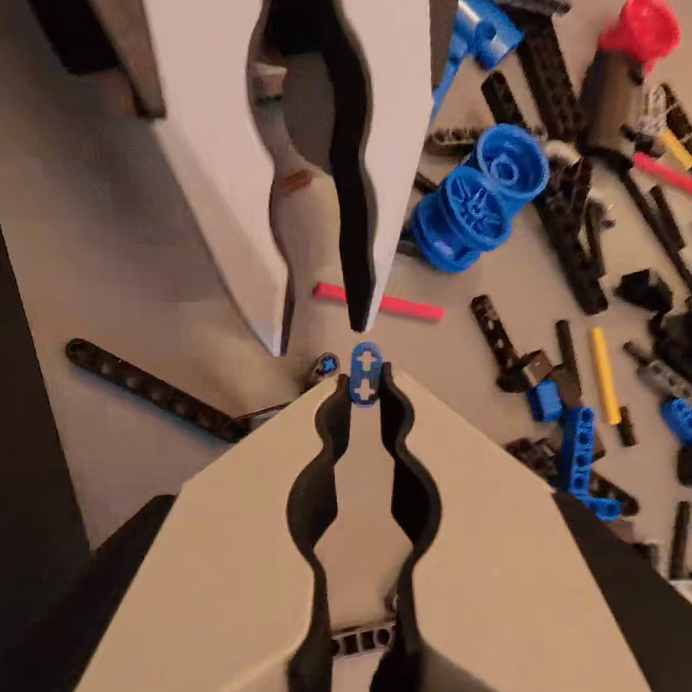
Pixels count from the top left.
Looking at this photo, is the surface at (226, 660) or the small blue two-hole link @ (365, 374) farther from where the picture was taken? small blue two-hole link @ (365, 374)
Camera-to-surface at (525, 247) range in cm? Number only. 25.2
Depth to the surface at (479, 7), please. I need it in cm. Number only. 27.5
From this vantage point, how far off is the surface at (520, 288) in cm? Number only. 24.4
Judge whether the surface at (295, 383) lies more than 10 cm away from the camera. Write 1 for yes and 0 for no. 1
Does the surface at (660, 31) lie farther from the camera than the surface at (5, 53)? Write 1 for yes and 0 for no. 1
